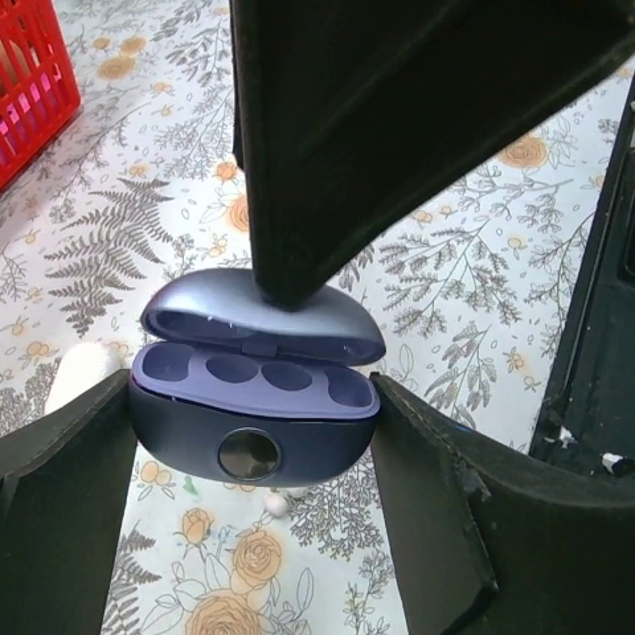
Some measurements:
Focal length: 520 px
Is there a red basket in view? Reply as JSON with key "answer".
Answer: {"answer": "yes"}
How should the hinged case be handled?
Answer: Grip its lower body gently by the sides and avoid forcing the lid's hinge.
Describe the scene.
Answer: Dark gripper fingers hold a small, rounded, dark case with its lid partly open, showing a pale purple interior with empty hollows. Below it is a white surface printed with orange flowers, ferns and leafy sprigs. Part of a red plastic basket shows at the upper left, and a black object runs along the right edge.
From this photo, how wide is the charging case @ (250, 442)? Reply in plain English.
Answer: Edge to edge, the charging case @ (250, 442) spans 6.0 cm.
